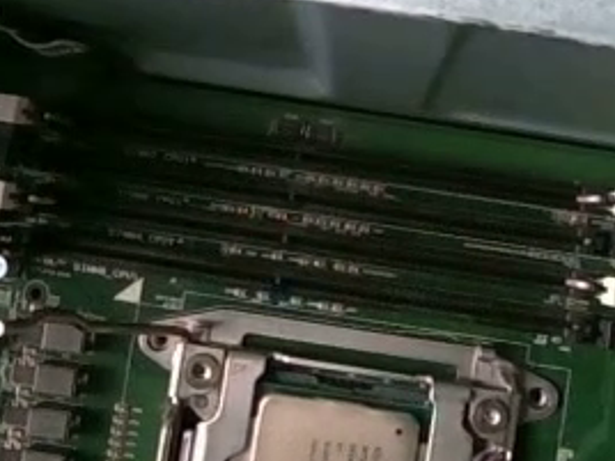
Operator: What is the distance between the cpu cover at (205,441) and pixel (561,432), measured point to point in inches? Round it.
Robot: 3 inches
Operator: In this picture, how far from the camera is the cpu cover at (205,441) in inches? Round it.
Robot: 9 inches
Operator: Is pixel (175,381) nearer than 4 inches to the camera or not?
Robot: no
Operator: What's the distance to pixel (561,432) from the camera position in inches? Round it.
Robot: 9 inches
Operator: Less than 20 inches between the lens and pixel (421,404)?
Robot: yes
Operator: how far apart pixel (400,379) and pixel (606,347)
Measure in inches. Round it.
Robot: 2 inches
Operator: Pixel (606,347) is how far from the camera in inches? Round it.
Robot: 8 inches
